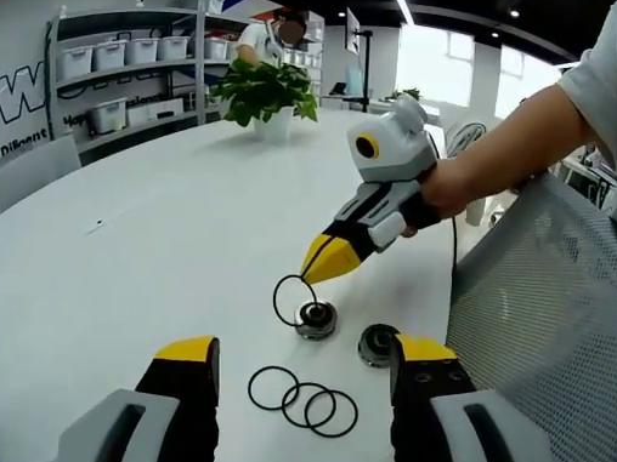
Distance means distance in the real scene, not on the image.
Going straight from the spot at pixel column 272, row 4 to the spot at pixel column 468, row 364 covers 492.2 cm.
Along the camera's viewing axis, the spot at pixel column 367, row 395 is 18.5 cm out.
In this image, the depth of the spot at pixel column 184, row 184 is roughly 54.2 cm.
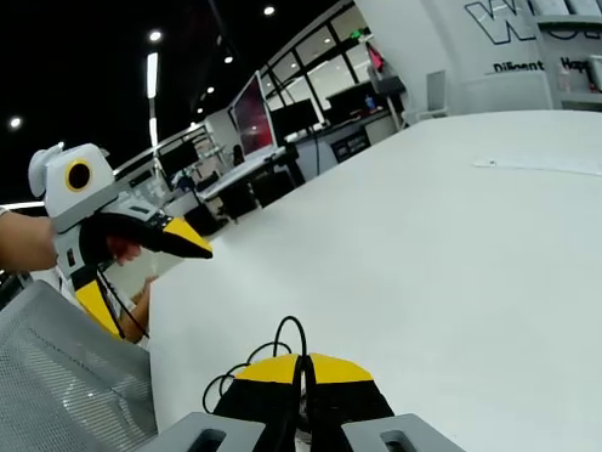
Going straight from the spot at pixel column 380, row 61 to the spot at pixel column 149, row 94 covers 288.3 cm.
Along the camera's viewing axis, the spot at pixel column 149, row 94 is 268.9 cm out.
In this image, the depth of the spot at pixel column 355, row 117 is roughly 221.6 cm.
